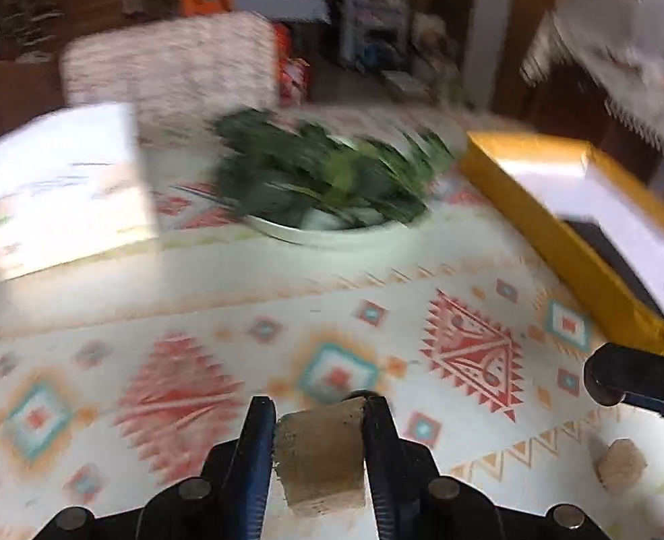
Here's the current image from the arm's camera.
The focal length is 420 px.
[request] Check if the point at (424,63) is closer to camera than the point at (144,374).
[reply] No
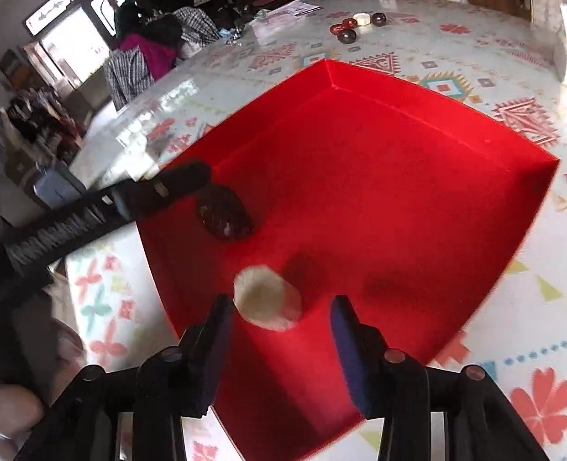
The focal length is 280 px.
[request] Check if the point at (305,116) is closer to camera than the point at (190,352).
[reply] No
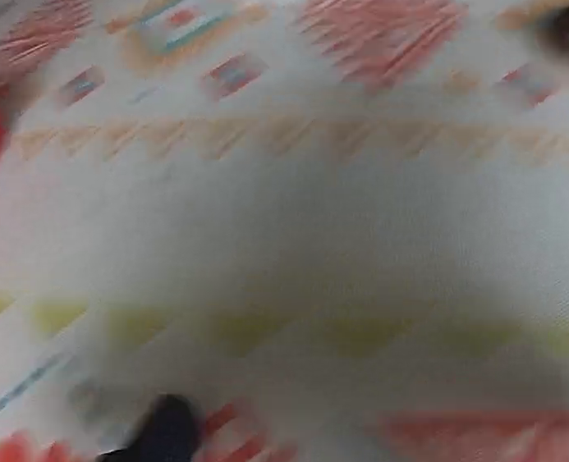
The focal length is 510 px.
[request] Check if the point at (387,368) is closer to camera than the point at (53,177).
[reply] Yes
